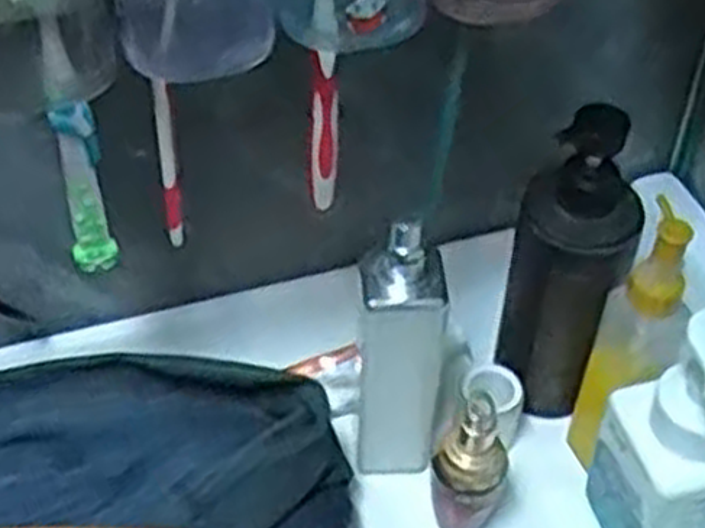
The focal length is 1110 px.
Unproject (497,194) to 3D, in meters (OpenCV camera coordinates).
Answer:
(0.093, -0.045, 0.719)

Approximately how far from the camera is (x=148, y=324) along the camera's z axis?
0.693 metres

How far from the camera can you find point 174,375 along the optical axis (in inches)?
24.63

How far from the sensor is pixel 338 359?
0.708m

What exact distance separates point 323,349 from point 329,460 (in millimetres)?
134

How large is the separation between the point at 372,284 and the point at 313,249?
145mm

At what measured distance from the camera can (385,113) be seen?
65.5 cm

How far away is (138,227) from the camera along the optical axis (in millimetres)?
648

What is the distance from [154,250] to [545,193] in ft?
0.766

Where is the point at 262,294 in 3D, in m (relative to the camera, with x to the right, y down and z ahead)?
(-0.057, 0.019, 0.705)

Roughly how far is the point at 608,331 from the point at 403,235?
0.140 m

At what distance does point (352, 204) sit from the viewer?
0.693 m

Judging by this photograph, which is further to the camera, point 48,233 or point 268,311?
point 268,311

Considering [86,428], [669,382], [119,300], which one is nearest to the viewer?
[669,382]

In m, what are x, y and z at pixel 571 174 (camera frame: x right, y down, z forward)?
(0.117, -0.048, 0.597)

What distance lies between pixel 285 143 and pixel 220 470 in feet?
0.645

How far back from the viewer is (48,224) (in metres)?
0.634

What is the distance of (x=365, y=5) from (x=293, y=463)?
24.6 centimetres

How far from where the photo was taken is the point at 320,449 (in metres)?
0.579

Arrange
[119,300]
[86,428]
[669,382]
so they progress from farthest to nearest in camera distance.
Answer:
[119,300] > [86,428] > [669,382]

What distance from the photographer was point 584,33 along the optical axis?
64.7cm

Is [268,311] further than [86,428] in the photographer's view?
Yes

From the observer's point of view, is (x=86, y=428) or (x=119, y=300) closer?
(x=86, y=428)
